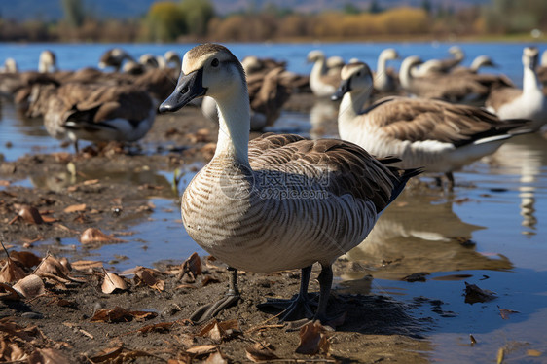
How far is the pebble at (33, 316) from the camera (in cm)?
433.2
